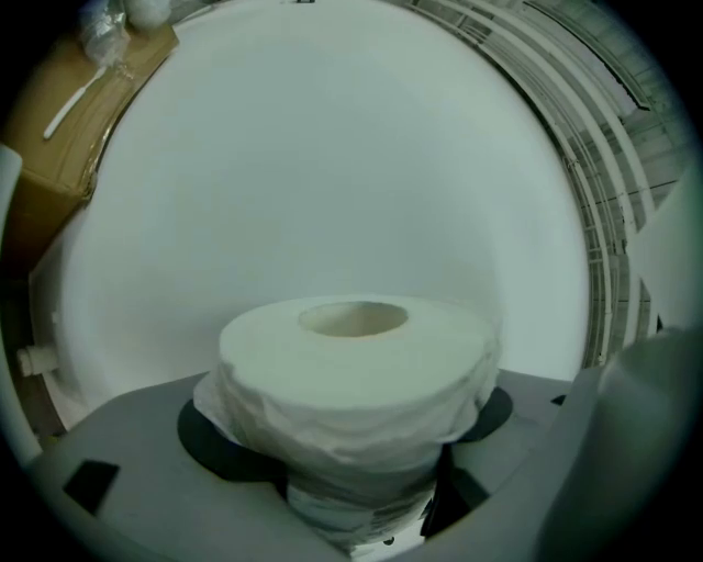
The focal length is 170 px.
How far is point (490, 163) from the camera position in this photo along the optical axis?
7.58 inches

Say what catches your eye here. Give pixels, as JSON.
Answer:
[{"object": "full white toilet paper roll", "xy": [355, 369]}]

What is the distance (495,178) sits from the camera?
19.7 centimetres
